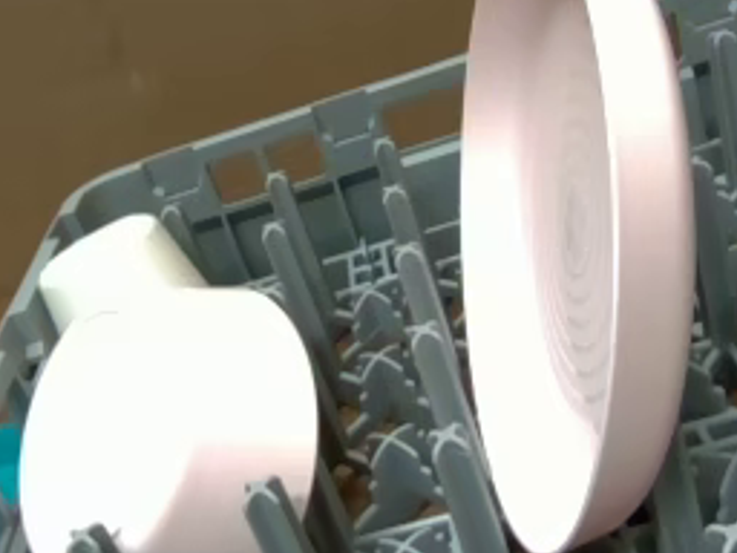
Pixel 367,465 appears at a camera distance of 38.7 centimeters.
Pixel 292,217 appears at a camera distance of 46.7 centimeters.
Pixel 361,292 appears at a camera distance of 47.6 centimeters.
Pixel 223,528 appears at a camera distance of 27.9 centimeters.
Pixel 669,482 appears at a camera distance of 26.1 centimeters.
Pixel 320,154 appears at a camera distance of 48.3 centimeters.
